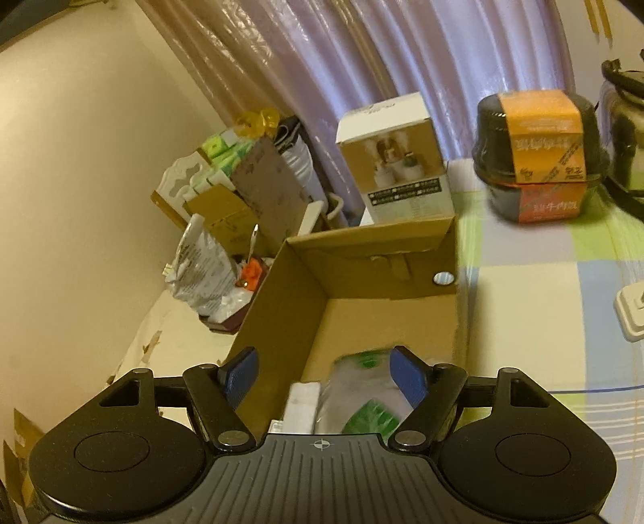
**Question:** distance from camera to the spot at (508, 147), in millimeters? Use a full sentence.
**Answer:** Seen from the camera, the spot at (508, 147) lies at a depth of 282 mm.

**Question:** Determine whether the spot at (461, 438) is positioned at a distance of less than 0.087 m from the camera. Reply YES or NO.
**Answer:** YES.

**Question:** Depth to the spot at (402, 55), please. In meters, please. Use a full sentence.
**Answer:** The spot at (402, 55) sits 0.984 m from the camera.

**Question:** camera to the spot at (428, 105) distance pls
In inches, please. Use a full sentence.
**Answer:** Measured from the camera, the spot at (428, 105) is 45.0 in away.

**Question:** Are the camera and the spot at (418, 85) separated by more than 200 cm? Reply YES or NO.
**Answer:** NO.

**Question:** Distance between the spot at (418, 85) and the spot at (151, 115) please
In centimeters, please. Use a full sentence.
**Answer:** The 3D distance between the spot at (418, 85) and the spot at (151, 115) comes to 136.7 cm.

